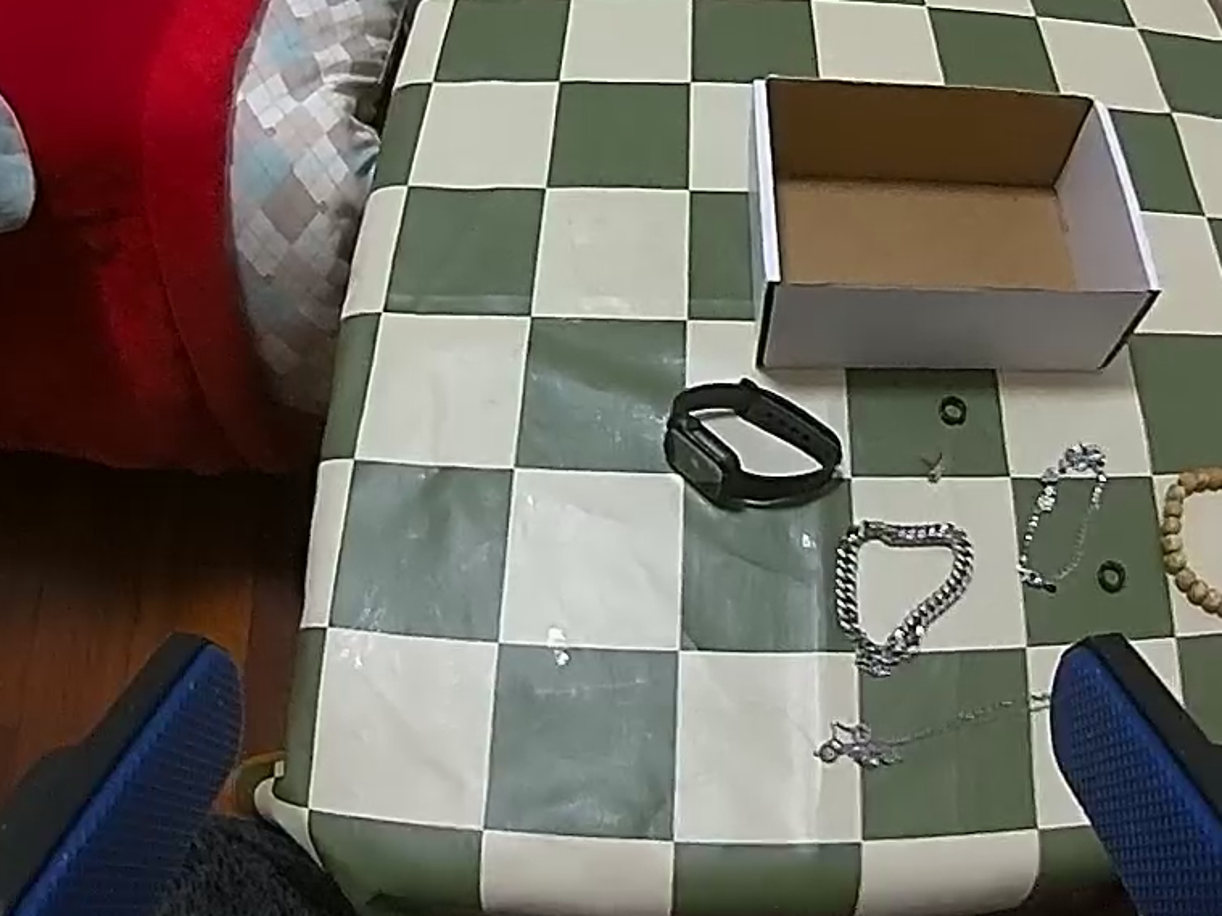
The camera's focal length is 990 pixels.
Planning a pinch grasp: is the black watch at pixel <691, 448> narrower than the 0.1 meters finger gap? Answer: yes
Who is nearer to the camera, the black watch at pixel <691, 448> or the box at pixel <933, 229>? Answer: The black watch is nearer.
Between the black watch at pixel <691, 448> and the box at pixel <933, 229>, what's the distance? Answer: About 181 millimeters, straight-line.
